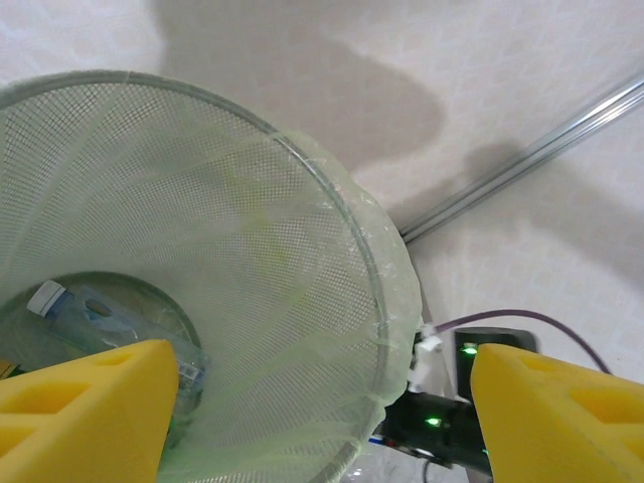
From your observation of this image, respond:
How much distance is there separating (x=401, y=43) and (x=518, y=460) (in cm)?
50.7

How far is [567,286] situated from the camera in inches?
26.00

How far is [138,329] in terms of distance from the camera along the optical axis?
44.1 cm

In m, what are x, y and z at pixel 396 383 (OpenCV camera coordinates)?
(0.050, 0.094, 0.257)

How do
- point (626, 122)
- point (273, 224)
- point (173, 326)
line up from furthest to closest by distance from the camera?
point (626, 122) > point (173, 326) > point (273, 224)

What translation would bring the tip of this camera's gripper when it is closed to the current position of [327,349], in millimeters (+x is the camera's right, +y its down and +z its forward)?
(4, 54, 206)

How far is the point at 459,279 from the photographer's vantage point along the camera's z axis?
824 mm

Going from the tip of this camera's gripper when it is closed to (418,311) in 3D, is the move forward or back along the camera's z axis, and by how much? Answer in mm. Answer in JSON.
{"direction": "forward", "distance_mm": 193}

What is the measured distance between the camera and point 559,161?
705 millimetres

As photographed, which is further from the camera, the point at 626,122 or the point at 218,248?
the point at 626,122

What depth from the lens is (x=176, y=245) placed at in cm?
40.1

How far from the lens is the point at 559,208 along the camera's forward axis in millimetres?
693

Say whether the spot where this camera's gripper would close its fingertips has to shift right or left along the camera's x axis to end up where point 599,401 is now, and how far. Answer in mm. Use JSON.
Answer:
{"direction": "right", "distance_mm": 49}

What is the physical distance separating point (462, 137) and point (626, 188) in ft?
0.875

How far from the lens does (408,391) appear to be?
1.312ft

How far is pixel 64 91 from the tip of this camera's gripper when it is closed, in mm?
210

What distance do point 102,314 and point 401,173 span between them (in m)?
0.541

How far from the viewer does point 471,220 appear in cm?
82.7

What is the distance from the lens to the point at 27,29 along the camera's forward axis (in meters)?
0.406

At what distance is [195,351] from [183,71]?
336mm

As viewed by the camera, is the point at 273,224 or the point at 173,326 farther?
the point at 173,326

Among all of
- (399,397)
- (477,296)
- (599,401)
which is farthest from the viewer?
(477,296)

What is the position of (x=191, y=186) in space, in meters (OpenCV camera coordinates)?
(-0.110, -0.045, 0.337)

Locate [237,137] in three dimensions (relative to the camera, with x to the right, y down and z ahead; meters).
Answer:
(-0.063, -0.079, 0.302)

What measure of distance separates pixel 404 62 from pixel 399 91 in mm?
48

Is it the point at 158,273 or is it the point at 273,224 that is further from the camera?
the point at 158,273

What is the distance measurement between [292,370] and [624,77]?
2.217 ft
